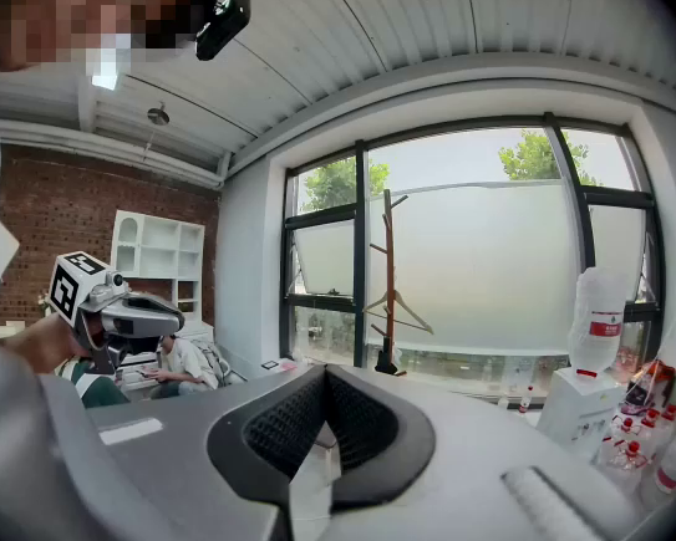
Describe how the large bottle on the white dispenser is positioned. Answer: It is upside down, with its neck pointing down into the dispenser.
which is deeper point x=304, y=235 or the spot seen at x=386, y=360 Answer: Point x=304, y=235
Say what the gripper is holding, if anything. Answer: Nothing
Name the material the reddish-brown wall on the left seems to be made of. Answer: Brick
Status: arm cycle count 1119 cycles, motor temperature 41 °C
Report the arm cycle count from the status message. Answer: 1119 cycles
